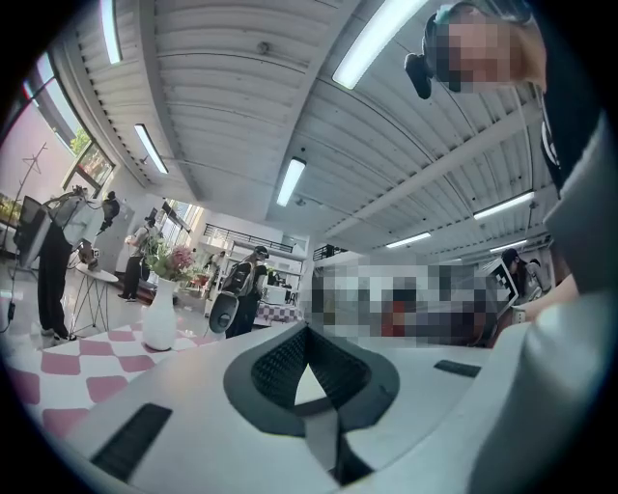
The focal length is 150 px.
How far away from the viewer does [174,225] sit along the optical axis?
462.7cm

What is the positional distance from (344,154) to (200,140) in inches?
93.17

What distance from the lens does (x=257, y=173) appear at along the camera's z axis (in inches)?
98.39

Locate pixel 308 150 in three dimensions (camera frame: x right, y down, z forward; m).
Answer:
(-0.021, -1.418, 1.952)

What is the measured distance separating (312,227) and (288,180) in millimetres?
2413

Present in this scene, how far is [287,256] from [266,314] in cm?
219.8

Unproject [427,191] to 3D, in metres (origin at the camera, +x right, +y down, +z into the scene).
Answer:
(2.120, -0.983, 2.129)

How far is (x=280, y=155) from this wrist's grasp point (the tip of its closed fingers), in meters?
2.230

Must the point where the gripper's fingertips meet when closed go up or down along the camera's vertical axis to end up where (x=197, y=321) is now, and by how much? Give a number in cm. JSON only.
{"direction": "down", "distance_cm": 145.6}

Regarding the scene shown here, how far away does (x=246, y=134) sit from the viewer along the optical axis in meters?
1.720

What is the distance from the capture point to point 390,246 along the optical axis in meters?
3.682

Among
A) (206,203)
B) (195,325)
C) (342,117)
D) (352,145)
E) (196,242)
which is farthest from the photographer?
(196,242)

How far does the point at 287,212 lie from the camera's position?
3.830 meters

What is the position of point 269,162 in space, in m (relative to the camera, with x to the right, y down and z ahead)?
(-0.679, -1.416, 2.234)

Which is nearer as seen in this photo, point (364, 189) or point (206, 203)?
point (364, 189)

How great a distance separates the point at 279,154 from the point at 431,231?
406.8 cm

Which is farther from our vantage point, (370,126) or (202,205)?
(202,205)

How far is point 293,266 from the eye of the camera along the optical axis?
4408mm

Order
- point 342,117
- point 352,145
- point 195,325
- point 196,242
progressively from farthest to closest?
point 196,242
point 195,325
point 352,145
point 342,117

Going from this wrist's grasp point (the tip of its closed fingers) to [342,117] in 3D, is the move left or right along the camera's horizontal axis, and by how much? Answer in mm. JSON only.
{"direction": "right", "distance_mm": 377}

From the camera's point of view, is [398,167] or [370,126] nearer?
[370,126]

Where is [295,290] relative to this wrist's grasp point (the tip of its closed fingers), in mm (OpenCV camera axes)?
(-391, 1193, 3786)

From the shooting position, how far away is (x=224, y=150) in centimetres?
201.3

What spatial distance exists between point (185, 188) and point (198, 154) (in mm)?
1455

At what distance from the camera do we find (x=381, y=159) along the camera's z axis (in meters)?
1.839

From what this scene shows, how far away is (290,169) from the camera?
1853 millimetres

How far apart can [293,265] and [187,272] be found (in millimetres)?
4142
